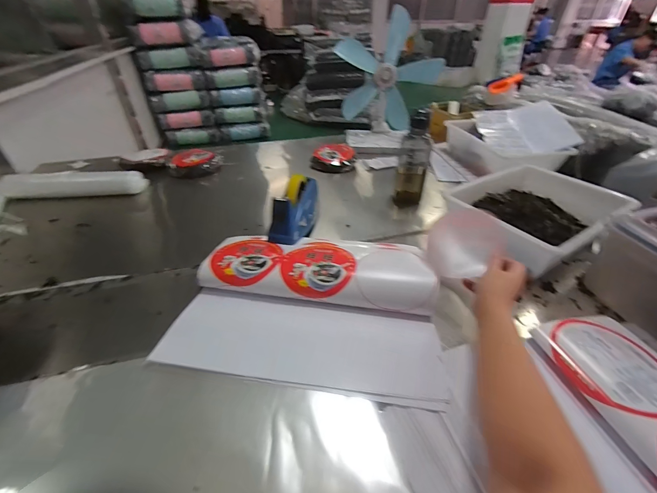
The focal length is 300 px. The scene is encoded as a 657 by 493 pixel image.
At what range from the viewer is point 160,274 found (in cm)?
65.9

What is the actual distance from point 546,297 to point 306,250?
0.492 meters

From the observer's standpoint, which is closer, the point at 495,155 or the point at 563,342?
the point at 563,342

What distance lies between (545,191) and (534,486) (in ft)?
2.726

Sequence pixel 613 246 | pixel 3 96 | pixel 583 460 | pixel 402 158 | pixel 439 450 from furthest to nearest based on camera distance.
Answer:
pixel 3 96
pixel 402 158
pixel 613 246
pixel 439 450
pixel 583 460

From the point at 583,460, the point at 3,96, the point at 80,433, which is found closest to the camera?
the point at 583,460

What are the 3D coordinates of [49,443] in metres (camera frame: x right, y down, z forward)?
(-0.386, 0.272, 0.422)

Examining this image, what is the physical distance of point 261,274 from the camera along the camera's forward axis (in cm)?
58.7

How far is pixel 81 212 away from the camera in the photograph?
85.0cm

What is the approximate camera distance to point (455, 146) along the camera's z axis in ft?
3.755

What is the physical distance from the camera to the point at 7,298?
0.606 m

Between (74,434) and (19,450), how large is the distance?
5.6 centimetres

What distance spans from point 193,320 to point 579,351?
0.615 m

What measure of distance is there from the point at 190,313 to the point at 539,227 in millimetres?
743

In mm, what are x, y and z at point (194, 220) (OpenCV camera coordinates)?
(-488, -95, 1109)

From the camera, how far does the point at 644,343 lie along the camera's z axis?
49.0 cm

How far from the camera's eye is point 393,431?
1.337 feet

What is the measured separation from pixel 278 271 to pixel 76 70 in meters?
1.937

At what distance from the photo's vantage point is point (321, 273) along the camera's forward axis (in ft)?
1.888

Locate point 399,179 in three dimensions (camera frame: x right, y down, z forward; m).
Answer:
(0.212, -0.199, 0.909)

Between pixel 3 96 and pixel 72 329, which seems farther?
pixel 3 96

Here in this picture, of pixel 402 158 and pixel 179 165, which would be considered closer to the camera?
pixel 402 158

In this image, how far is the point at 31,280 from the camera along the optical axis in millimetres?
715
